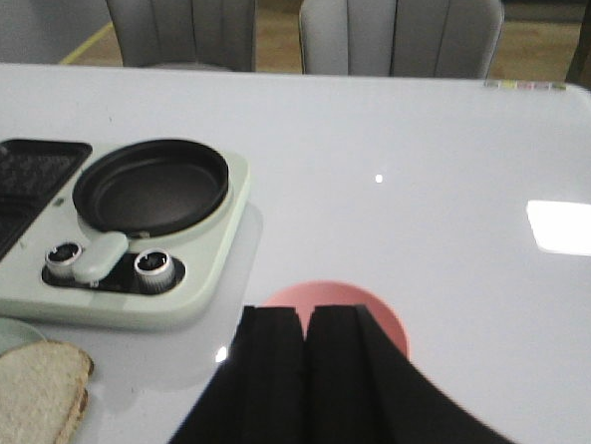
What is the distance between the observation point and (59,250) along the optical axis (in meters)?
0.460

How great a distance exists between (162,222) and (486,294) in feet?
1.133

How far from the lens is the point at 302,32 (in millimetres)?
1195

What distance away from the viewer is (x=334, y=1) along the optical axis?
3.926ft

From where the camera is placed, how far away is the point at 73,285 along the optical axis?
0.453m

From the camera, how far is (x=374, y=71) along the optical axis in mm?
1310

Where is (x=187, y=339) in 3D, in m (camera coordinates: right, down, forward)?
(-0.104, 0.113, 0.478)

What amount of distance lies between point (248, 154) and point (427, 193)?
25.8 cm

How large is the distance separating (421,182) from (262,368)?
0.595 m

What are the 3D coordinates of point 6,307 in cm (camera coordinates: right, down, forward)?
(-26.8, 7.9, 46.2)

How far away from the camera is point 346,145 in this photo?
727mm

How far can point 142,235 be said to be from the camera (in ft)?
1.614

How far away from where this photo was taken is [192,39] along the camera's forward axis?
1620mm

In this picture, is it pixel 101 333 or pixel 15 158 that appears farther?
pixel 15 158

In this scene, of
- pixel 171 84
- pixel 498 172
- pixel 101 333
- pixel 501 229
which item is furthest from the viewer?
pixel 171 84

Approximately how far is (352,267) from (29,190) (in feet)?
1.232

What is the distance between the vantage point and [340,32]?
48.59 inches

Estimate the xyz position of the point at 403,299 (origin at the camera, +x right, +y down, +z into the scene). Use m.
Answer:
(0.111, 0.080, 0.509)

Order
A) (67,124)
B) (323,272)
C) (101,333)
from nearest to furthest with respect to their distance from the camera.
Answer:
(101,333) < (323,272) < (67,124)

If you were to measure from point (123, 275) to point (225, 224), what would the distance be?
4.42 inches

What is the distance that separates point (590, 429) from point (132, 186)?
50.5 cm

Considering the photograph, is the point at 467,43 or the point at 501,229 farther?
the point at 467,43

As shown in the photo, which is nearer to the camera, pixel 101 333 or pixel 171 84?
pixel 101 333
